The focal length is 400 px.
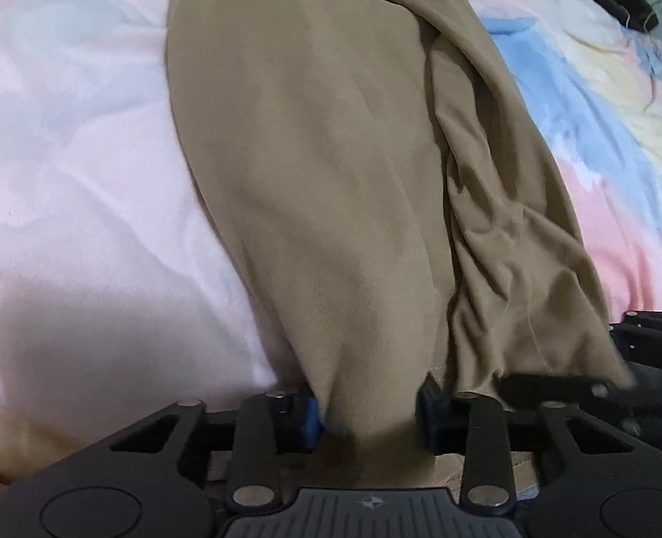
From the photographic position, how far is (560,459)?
0.063 meters

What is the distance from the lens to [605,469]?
0.180 ft

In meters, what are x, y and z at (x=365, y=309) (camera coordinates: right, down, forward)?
(0.011, 0.013, 0.125)

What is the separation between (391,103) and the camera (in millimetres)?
199

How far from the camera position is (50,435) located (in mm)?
111

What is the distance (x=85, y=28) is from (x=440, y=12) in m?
0.223

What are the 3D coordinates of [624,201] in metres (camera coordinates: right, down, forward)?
(0.320, -0.078, 0.350)

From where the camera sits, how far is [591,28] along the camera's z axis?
0.550m

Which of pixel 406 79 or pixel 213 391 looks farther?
pixel 406 79

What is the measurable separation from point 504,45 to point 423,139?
0.842 feet

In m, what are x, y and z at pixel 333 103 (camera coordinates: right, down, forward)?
(0.000, -0.067, 0.153)

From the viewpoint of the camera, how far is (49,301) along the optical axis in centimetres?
11.5

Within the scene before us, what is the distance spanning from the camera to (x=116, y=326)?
125 mm

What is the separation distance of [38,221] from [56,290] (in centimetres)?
2.8

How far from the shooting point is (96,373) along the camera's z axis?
0.122m

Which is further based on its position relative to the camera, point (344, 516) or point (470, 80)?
point (470, 80)

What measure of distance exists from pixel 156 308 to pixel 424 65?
0.650 ft

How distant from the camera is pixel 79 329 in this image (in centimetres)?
11.9

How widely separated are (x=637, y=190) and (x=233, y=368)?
1.556 ft

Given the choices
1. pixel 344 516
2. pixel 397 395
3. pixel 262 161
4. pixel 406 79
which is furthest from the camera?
pixel 406 79

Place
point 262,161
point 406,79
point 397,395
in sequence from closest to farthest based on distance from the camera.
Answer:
point 397,395 → point 262,161 → point 406,79

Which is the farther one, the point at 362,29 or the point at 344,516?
the point at 362,29

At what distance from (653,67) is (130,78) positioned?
4.071 feet
